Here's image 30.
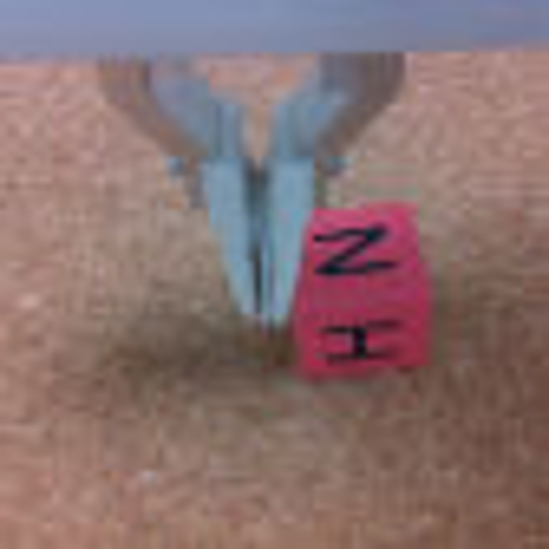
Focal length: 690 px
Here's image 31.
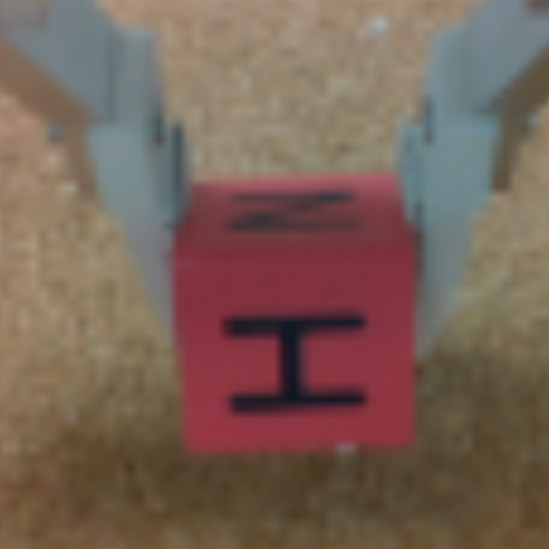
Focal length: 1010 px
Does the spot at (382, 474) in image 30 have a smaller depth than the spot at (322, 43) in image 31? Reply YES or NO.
YES
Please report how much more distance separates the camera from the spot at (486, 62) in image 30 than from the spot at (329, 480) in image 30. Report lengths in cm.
10.4 centimeters
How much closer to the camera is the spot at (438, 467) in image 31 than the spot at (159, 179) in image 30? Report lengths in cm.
7.9 centimeters
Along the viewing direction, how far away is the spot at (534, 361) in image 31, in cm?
19.1 centimeters
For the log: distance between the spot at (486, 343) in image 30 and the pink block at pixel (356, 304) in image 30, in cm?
5.2 centimeters
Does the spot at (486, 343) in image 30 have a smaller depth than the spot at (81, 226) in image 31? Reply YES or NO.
YES
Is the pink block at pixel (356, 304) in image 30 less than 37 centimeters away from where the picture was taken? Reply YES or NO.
YES
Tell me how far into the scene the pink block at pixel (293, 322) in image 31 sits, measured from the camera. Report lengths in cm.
15.4 centimeters
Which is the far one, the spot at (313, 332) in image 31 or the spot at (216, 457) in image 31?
The spot at (216, 457) in image 31
